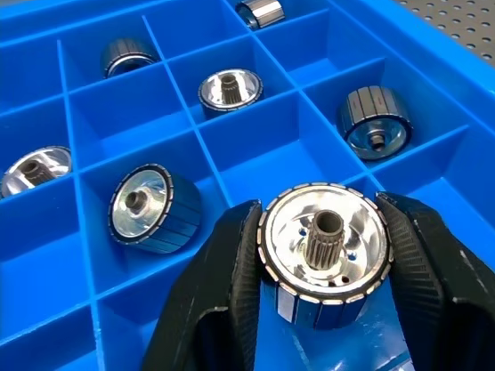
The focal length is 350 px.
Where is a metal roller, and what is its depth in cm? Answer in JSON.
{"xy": [322, 254], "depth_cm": 8.9}
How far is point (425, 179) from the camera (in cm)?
16.6
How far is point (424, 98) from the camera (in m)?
0.164
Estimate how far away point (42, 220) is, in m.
0.154
